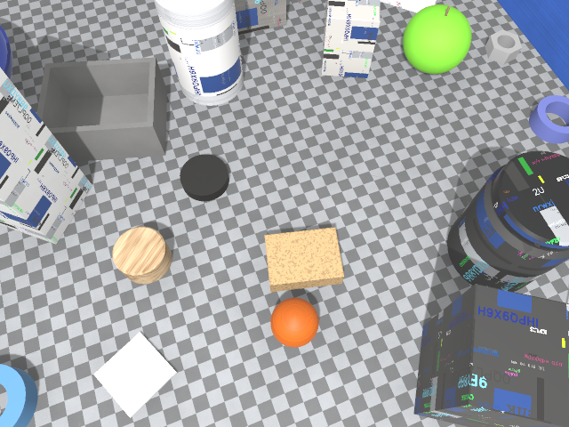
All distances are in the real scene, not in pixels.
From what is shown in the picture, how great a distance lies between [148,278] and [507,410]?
0.290 m

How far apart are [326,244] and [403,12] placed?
329 millimetres

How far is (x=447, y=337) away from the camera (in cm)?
32.1

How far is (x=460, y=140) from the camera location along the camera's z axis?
48.2 centimetres

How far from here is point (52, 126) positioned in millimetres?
454

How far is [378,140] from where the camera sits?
48.2cm

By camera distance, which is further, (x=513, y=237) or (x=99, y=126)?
(x=99, y=126)

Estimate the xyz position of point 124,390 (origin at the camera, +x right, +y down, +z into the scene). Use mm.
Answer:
(-127, 141, 378)

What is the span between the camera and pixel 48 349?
0.396 meters

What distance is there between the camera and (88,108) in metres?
0.497

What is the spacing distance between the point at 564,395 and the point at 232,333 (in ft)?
0.809

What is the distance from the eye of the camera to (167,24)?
16.29 inches

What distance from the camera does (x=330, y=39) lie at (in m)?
0.472

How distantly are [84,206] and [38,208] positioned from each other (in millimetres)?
57

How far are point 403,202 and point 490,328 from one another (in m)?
0.195

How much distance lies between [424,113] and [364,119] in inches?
2.62

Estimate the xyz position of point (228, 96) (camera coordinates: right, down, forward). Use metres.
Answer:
(-0.059, -0.124, 0.498)

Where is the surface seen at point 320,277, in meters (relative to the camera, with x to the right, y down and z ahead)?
(0.031, 0.054, 0.397)

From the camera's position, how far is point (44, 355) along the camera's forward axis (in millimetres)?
394
